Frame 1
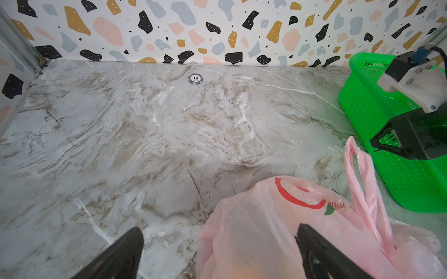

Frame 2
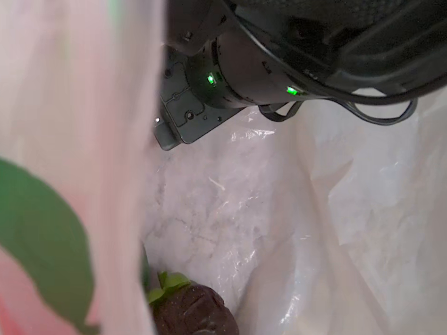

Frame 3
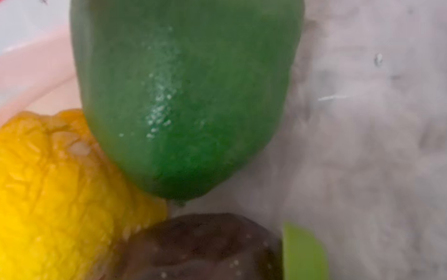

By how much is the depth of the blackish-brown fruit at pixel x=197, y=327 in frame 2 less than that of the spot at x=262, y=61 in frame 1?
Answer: 299 millimetres.
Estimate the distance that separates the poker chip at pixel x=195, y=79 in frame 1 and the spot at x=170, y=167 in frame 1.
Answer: 241 millimetres.
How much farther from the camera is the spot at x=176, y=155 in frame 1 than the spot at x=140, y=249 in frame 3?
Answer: 222 millimetres.
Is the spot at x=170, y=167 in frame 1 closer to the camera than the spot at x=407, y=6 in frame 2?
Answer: No.
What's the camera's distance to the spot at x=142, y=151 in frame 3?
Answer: 79 millimetres.
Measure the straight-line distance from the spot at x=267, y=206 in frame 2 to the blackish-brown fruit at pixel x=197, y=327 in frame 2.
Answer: 114 millimetres.
